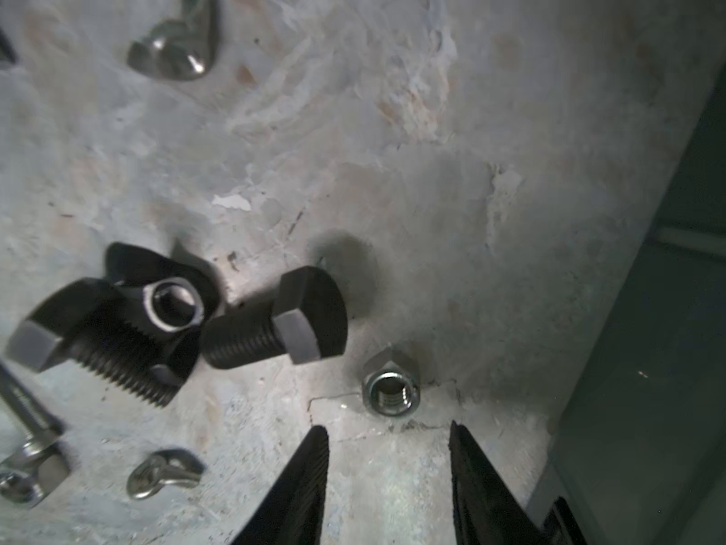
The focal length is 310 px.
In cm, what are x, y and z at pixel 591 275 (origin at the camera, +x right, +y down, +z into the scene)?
(7.3, 0.1, 9.5)

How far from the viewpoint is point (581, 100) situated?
0.271 feet

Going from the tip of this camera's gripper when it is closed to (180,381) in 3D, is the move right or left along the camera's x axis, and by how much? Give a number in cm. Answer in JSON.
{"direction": "left", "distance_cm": 6.0}

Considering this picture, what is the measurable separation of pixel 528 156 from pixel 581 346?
62 mm

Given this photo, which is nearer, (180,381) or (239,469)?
(180,381)

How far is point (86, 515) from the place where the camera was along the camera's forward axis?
0.425 feet

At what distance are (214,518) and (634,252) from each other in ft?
0.58

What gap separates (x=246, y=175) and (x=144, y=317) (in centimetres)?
5.0

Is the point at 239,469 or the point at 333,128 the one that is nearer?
the point at 333,128

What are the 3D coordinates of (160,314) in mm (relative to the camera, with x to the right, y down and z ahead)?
(-62, 12, 97)

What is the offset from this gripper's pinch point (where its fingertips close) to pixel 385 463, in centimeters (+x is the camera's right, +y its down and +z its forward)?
(0.4, 1.8, 2.2)

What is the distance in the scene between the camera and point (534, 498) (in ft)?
0.37

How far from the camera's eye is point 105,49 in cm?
8.6

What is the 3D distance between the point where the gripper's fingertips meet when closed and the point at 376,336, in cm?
3.1

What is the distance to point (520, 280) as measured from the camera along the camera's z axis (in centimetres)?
9.7

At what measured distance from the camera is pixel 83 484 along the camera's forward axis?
0.13 meters

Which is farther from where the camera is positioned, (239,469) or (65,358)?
(239,469)

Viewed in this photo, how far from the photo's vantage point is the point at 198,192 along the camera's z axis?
95mm

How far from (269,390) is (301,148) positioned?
0.256ft

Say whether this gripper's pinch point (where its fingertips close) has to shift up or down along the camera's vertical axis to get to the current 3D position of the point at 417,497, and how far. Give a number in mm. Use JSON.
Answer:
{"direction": "down", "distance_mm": 33}

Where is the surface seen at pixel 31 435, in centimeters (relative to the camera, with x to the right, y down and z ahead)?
(-11.9, 5.5, 11.7)

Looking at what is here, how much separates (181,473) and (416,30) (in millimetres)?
157

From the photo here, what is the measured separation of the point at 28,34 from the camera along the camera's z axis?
0.283ft

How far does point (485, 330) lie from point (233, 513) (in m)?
0.12

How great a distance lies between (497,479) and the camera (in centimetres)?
7.0
